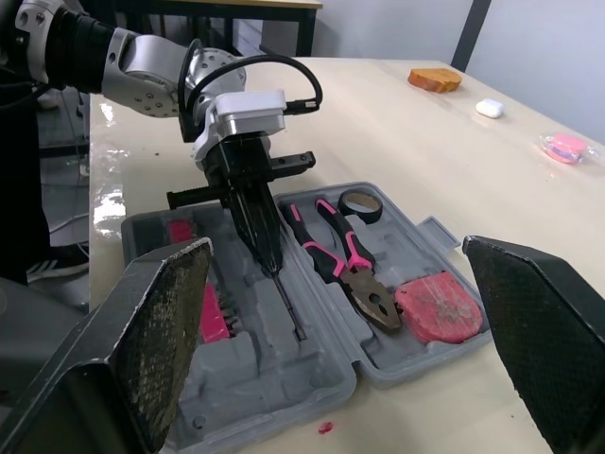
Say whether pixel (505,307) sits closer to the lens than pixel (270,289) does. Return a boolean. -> true
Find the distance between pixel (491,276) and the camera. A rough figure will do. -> about 89 mm
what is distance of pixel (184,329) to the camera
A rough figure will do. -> about 80 mm
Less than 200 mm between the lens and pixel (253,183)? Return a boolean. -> false
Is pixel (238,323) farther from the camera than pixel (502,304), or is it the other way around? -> pixel (238,323)
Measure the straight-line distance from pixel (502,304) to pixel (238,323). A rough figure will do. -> about 194 mm
